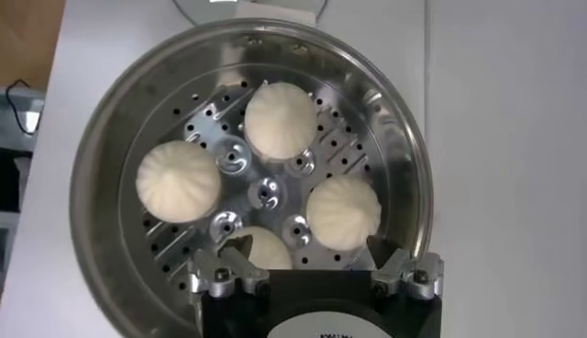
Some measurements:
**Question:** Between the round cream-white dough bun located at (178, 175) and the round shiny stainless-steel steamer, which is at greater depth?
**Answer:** the round shiny stainless-steel steamer

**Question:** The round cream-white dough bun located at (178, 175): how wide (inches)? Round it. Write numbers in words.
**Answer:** three inches

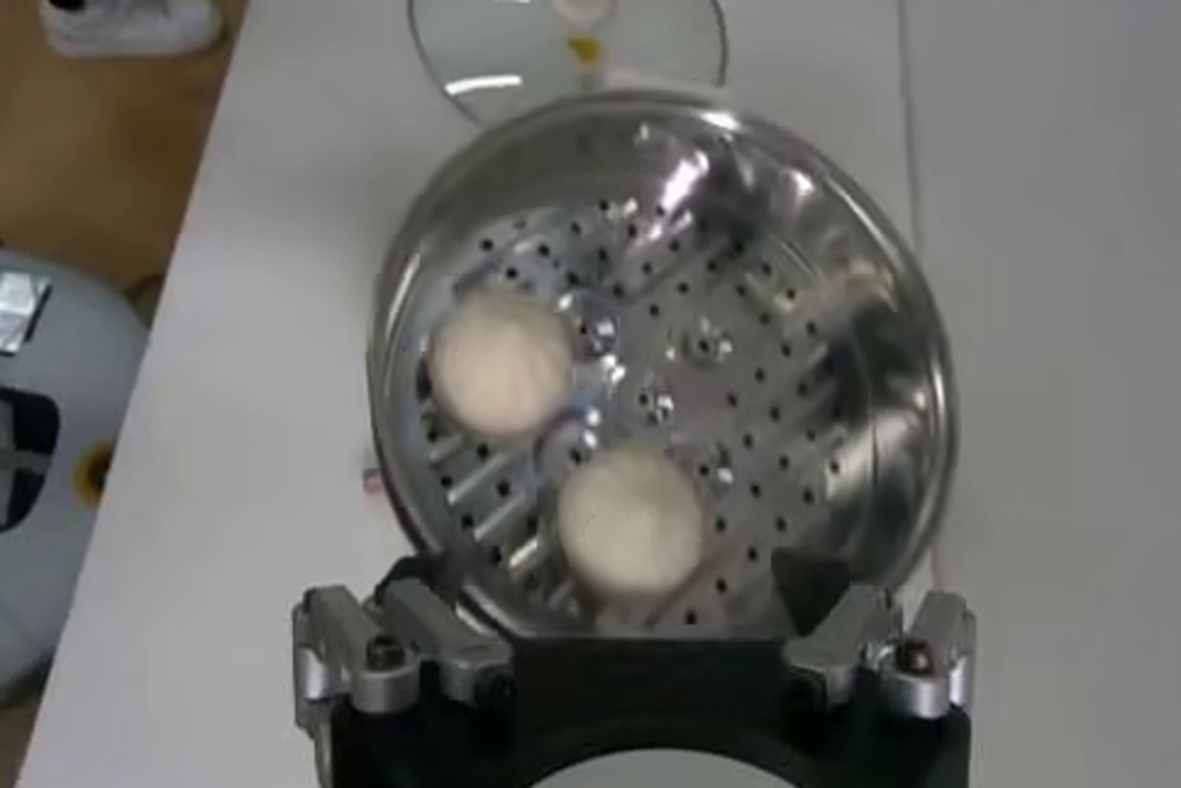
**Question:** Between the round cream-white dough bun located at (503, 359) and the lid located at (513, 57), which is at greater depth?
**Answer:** the lid

